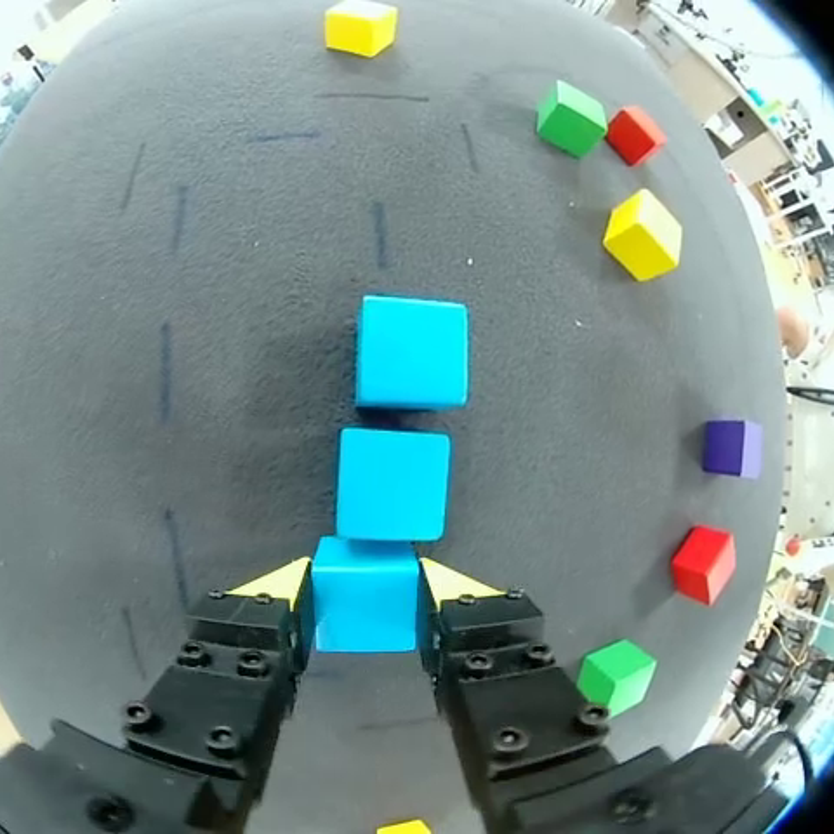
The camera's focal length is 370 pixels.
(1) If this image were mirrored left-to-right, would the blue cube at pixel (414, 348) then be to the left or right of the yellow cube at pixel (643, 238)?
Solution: right
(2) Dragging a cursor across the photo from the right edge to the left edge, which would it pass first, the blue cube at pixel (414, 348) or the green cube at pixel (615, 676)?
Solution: the green cube
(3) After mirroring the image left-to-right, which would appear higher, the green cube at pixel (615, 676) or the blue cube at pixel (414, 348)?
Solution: the blue cube
